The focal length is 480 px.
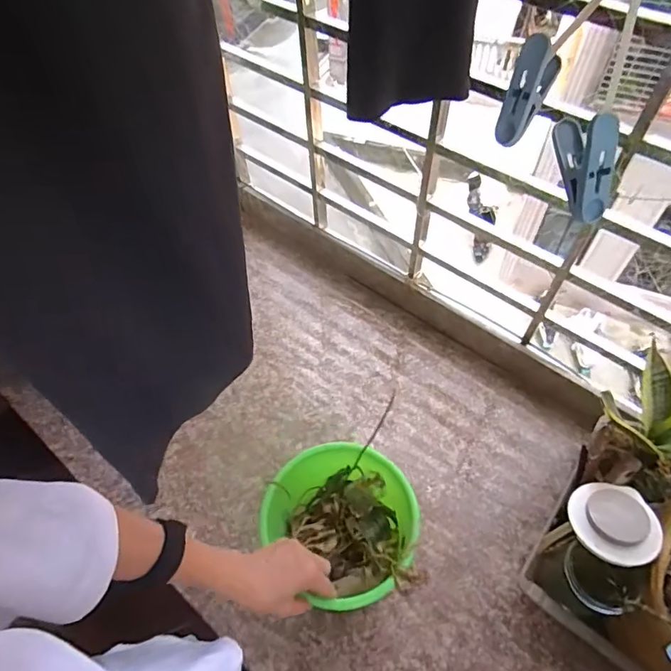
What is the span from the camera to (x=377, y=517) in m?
0.71

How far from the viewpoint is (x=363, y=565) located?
642 mm

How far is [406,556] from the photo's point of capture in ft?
1.96

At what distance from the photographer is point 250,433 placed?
0.92 metres

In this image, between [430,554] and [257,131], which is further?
[257,131]

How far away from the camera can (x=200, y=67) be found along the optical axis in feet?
0.73

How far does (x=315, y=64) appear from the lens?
0.81 metres

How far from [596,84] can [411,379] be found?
585 millimetres

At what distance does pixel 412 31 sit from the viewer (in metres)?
0.41

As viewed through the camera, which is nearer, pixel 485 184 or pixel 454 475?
pixel 485 184

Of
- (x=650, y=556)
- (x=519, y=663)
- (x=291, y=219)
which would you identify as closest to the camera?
(x=650, y=556)

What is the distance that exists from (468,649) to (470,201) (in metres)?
0.68

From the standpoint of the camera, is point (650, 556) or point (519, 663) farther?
point (519, 663)

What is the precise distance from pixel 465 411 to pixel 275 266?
1.823 feet

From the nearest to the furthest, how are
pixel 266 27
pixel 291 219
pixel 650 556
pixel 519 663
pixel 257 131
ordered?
pixel 650 556, pixel 519 663, pixel 266 27, pixel 257 131, pixel 291 219

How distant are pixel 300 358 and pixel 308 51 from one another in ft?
1.82

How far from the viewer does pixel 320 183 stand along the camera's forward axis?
102.0 cm

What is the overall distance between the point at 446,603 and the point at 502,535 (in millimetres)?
144

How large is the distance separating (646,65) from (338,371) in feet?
2.21

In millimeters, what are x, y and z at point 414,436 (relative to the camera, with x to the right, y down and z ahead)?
(148, 189, 906)

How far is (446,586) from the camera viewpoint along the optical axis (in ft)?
2.50

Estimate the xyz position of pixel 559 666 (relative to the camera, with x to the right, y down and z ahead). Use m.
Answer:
(0.320, 0.473, 0.693)

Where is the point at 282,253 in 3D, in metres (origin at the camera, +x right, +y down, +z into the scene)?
(-0.132, -0.205, 1.208)
